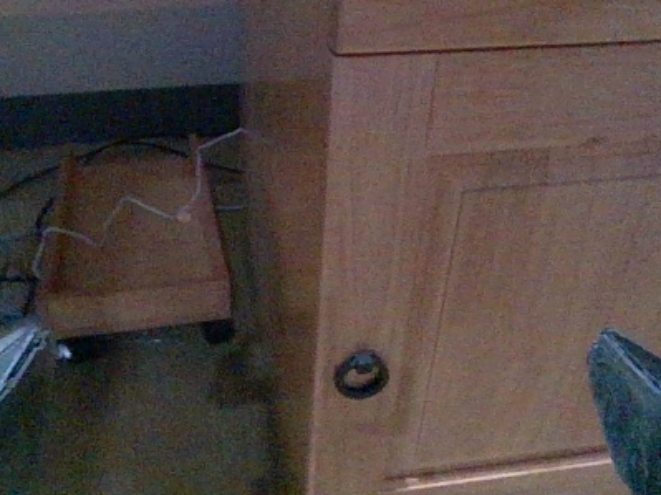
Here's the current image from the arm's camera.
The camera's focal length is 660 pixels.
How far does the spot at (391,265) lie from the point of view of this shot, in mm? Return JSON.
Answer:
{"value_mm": 443}
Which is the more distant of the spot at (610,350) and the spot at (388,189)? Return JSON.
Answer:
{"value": "spot at (388,189)"}
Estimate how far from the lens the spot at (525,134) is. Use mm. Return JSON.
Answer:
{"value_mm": 405}
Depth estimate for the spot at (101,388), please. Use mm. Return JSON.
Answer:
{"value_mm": 905}
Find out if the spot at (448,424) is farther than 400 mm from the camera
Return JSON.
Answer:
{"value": true}
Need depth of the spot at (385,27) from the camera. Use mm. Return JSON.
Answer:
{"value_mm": 345}
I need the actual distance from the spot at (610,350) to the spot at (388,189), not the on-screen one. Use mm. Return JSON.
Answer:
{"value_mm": 307}
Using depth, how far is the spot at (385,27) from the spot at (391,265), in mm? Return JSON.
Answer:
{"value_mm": 161}
